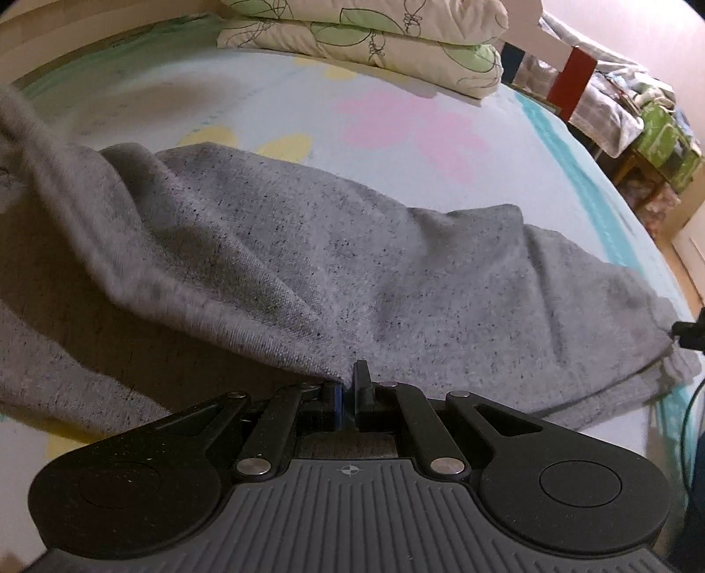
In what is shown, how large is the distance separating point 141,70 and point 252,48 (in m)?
0.256

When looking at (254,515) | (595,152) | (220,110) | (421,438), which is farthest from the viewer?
(595,152)

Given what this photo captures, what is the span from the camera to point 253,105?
34.8 centimetres

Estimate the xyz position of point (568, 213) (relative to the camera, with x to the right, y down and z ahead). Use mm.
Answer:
(302, -118, 374)

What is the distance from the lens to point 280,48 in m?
0.545

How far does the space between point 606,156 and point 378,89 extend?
5.510 ft

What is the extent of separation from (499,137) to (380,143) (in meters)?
0.280

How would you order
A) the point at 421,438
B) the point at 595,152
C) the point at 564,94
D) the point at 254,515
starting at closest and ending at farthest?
the point at 254,515 < the point at 421,438 < the point at 564,94 < the point at 595,152

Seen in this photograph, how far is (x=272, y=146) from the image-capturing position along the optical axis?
0.294 m

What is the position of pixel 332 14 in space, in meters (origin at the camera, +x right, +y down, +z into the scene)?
(-0.034, -0.563, 0.473)

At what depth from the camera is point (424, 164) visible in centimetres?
33.6

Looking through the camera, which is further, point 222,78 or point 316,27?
point 316,27

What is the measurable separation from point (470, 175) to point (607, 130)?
1.451m

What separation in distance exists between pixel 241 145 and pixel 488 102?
0.654m

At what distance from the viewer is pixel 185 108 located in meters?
0.319

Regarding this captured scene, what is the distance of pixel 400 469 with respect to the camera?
0.061 meters

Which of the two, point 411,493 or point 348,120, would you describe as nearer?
point 411,493

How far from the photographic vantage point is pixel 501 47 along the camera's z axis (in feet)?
2.480

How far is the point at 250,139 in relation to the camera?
296 millimetres

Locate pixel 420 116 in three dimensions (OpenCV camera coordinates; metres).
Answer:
(0.107, -0.277, 0.439)

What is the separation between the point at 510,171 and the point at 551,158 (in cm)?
21.8

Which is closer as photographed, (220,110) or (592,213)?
(220,110)

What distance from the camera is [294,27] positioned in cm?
51.0
